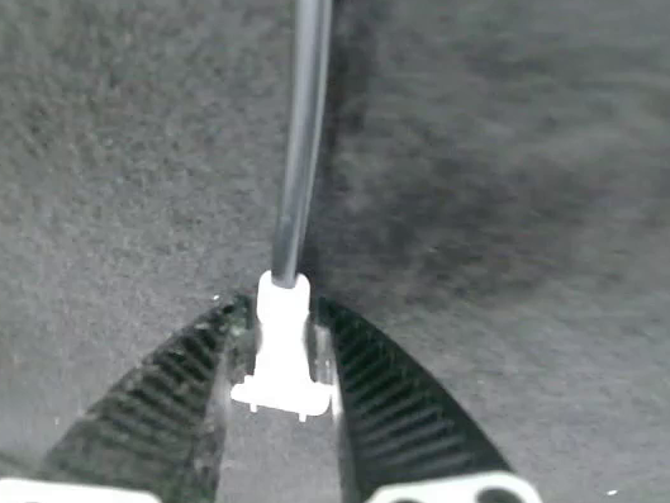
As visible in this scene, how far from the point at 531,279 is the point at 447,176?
0.106ft

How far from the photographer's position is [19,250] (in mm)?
123

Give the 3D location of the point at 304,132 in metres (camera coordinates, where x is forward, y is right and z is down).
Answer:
(0.089, -0.005, -0.019)

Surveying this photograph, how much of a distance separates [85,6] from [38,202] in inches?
1.81

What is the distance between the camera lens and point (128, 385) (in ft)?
0.327

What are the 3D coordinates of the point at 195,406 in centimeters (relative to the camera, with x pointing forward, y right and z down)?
(9.5, -2.3, 2.5)

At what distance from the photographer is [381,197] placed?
10.3 centimetres

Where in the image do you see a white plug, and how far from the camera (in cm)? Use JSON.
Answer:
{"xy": [280, 362], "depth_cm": 12.1}

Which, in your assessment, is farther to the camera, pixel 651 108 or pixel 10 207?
pixel 10 207

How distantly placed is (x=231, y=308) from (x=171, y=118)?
4.4 cm

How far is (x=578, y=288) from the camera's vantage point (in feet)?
0.384

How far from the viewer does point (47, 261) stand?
12.5 centimetres

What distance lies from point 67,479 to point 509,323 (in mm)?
90

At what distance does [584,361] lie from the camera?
0.136 meters

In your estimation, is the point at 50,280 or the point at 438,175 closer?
the point at 438,175

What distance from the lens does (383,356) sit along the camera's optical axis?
4.31 inches

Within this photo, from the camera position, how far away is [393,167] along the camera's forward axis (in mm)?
98

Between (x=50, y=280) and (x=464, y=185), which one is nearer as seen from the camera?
(x=464, y=185)
